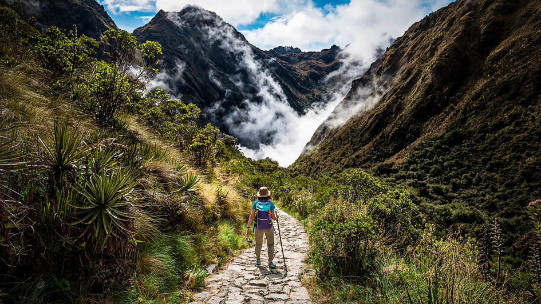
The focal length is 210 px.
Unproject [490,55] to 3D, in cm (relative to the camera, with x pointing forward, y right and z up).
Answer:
(5566, 5807, 2542)

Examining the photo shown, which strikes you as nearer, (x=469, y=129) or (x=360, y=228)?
(x=360, y=228)

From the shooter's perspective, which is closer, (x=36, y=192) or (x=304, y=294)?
(x=36, y=192)

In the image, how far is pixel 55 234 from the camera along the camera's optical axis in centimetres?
237

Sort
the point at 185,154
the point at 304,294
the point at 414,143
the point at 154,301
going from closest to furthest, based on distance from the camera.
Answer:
the point at 154,301 → the point at 304,294 → the point at 185,154 → the point at 414,143

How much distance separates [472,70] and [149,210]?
86.1 meters

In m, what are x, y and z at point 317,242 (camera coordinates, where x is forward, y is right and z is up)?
(4.49, 1.00, -1.93)

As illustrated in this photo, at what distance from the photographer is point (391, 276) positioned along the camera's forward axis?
312cm

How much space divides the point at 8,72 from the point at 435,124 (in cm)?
7878

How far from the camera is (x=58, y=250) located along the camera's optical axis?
2324 mm

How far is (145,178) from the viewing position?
14.3 feet

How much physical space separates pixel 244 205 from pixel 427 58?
94391 mm

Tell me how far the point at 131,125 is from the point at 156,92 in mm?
2801

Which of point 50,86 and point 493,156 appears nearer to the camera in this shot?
point 50,86

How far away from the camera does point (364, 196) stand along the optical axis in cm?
777

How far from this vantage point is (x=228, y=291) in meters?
3.76

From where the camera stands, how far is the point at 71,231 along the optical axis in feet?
8.18

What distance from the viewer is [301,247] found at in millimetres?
6602

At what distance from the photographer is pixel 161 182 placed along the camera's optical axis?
16.7ft

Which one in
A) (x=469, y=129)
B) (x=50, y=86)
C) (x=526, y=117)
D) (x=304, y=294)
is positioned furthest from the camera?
(x=469, y=129)

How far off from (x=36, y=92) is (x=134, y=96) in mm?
5456

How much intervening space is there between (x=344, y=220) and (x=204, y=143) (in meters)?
7.28

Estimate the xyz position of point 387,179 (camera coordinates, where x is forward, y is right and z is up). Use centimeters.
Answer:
(6050, 3345, -779)
